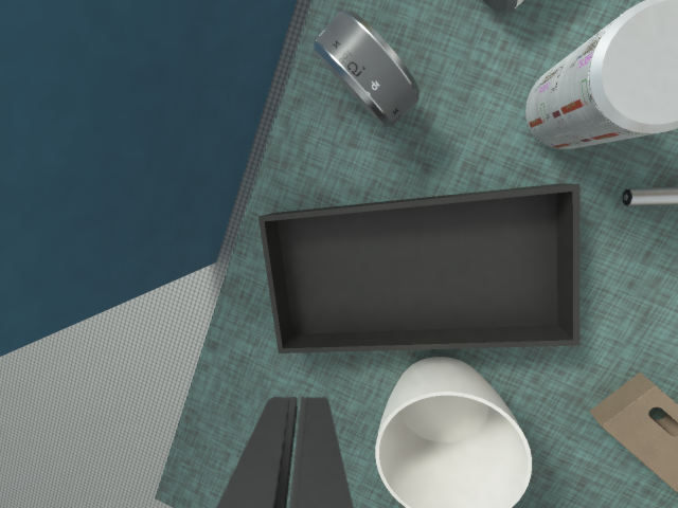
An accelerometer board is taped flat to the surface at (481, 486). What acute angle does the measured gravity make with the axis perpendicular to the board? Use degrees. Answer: 83°
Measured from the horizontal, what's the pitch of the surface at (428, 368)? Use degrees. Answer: 80°
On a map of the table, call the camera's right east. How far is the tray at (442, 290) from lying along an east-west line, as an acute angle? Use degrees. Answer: 6°
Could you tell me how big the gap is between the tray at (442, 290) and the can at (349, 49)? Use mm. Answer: 59 millimeters
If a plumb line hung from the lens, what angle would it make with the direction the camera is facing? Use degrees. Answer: 15°
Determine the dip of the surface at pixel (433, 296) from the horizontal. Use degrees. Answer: 0°
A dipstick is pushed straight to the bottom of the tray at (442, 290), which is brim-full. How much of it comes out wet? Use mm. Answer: 33 millimeters
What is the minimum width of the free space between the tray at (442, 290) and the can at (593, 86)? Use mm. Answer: 27 millimeters
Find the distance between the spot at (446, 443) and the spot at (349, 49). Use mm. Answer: 358 millimeters
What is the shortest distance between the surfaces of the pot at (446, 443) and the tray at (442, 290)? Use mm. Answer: 17 millimeters
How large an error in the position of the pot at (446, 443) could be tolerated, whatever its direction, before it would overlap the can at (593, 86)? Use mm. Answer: 191 millimeters
